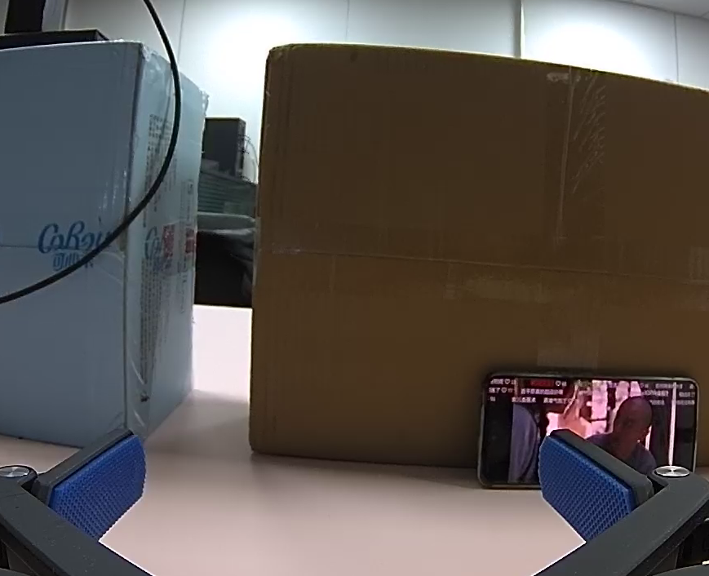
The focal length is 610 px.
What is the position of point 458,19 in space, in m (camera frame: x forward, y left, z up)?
(3.849, -0.712, 1.827)

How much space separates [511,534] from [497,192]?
216 millimetres

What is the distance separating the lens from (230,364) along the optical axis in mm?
679

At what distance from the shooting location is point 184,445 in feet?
1.386

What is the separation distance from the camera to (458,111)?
391 millimetres

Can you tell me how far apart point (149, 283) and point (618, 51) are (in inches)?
164.12

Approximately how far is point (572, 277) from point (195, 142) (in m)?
0.306

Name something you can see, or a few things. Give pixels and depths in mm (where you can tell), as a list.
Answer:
- brown cardboard box (524, 254): 396 mm
- phone (589, 430)

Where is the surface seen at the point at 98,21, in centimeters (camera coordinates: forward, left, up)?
(389.6, 187.4, 195.7)

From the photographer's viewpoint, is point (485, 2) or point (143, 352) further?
point (485, 2)

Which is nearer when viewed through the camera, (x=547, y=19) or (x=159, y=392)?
(x=159, y=392)

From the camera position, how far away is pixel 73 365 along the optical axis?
38.3 centimetres

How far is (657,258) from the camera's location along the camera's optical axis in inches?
15.46

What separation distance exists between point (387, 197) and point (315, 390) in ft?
0.453

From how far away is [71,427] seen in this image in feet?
1.275

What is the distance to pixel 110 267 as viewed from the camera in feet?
1.233

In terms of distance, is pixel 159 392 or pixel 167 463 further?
pixel 159 392

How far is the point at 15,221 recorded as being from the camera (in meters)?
0.368
